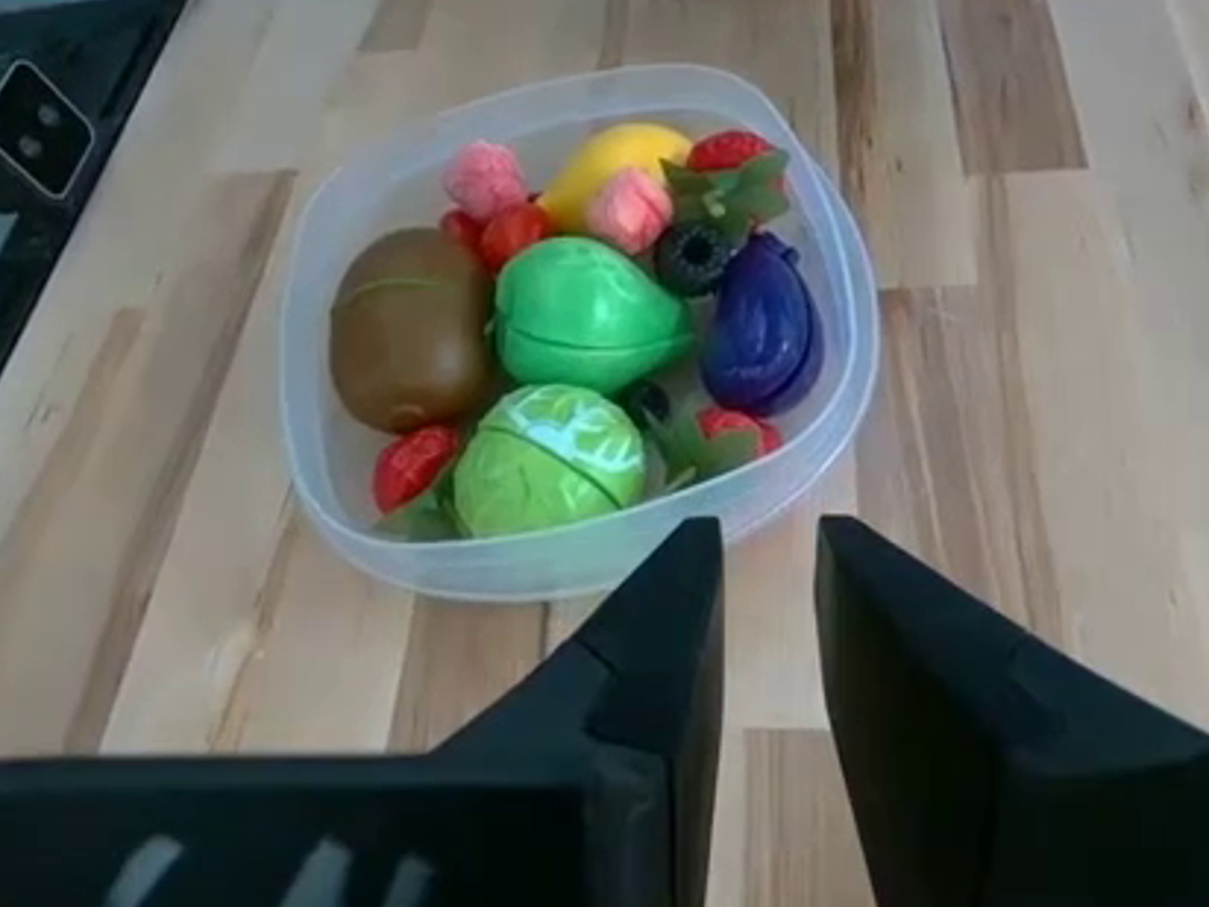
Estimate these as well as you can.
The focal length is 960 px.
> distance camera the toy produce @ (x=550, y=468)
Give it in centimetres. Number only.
25.3
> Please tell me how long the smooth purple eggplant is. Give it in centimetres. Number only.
5.0
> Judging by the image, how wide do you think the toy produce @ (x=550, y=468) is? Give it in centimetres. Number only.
5.1
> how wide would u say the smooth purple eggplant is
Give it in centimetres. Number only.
3.3
